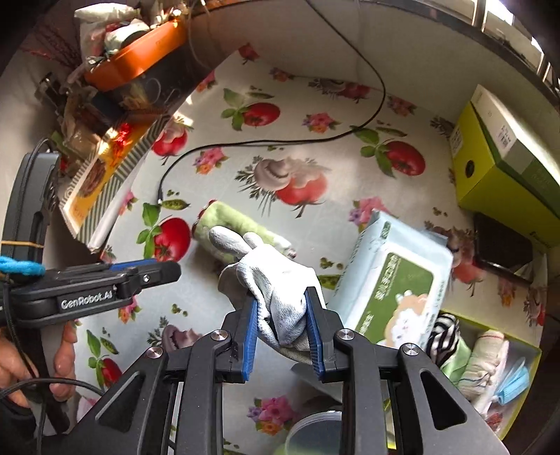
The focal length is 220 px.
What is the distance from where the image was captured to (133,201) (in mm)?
299

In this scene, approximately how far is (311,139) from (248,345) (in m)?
0.29

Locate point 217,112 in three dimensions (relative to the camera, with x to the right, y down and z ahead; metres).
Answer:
(-0.111, -0.226, 0.331)

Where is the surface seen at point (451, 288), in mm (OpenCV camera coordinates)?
(206, 61, 192)

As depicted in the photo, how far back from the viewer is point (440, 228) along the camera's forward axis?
21.9cm

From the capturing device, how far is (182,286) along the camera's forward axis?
244 mm

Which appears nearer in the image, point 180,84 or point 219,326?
point 219,326

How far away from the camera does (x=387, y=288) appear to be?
14.8 centimetres

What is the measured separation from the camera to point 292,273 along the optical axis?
122mm

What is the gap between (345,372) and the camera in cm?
6.5

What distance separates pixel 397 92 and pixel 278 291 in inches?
16.21

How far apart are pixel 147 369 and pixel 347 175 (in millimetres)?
279

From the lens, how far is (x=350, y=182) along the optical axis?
25.9 cm

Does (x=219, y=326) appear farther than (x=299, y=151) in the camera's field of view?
No

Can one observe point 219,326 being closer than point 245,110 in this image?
Yes

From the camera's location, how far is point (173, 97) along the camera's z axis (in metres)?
0.40

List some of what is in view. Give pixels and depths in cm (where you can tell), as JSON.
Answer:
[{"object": "rolled green towel", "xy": [238, 224], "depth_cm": 21.6}, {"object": "green-rimmed bin", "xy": [497, 326]}, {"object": "white knit glove", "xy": [277, 280], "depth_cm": 11.4}, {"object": "tabletop", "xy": [315, 105], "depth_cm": 32.2}]

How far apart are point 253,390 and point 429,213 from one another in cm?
29.9
